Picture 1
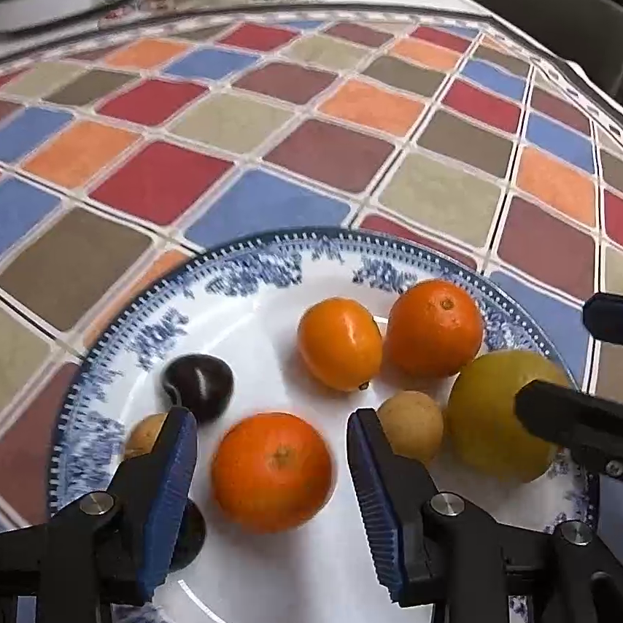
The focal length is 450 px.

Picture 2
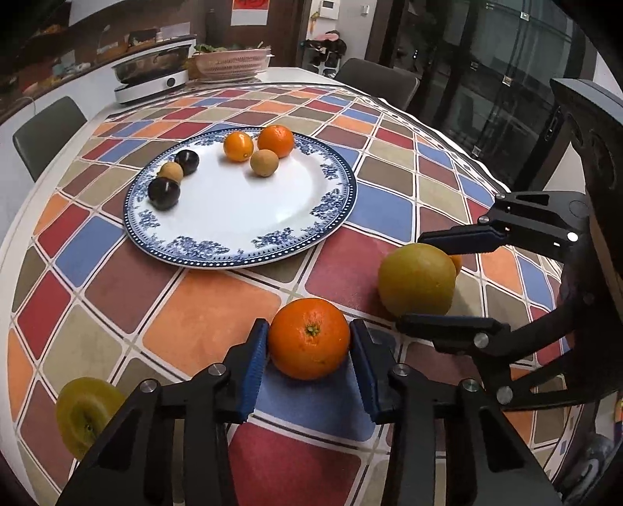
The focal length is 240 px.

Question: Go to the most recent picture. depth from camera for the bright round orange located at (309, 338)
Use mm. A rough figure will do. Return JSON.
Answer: {"result_mm": 98}

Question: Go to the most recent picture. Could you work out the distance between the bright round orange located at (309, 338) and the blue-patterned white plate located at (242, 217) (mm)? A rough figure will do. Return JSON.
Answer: {"result_mm": 116}

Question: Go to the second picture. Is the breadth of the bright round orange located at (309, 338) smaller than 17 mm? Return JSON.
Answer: {"result": false}

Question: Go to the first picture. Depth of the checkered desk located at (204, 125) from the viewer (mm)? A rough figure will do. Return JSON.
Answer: {"result_mm": 288}

